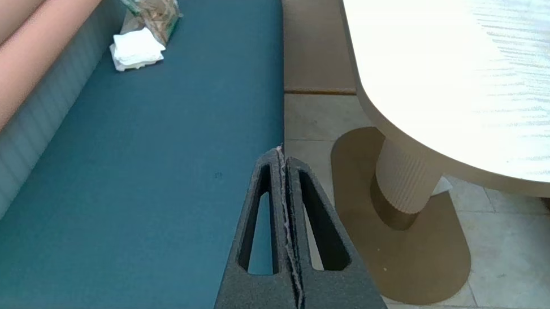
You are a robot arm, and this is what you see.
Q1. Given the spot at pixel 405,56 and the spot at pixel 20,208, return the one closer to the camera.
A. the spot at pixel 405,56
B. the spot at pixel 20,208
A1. A. the spot at pixel 405,56

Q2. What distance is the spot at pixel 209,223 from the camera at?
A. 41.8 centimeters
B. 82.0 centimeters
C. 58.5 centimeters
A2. C. 58.5 centimeters

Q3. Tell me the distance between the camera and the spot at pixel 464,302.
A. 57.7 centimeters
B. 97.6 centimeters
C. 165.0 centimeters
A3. B. 97.6 centimeters

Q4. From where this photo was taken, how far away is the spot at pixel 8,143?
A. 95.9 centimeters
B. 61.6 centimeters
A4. B. 61.6 centimeters

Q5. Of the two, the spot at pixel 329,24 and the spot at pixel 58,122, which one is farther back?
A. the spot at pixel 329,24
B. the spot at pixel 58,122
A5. A. the spot at pixel 329,24

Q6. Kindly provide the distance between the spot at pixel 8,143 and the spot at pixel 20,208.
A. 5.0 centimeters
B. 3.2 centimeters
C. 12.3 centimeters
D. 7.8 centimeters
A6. C. 12.3 centimeters

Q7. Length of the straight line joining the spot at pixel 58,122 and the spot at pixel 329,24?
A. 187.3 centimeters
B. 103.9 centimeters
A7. B. 103.9 centimeters

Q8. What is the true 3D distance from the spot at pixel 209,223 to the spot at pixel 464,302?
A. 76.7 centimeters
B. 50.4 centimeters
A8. A. 76.7 centimeters

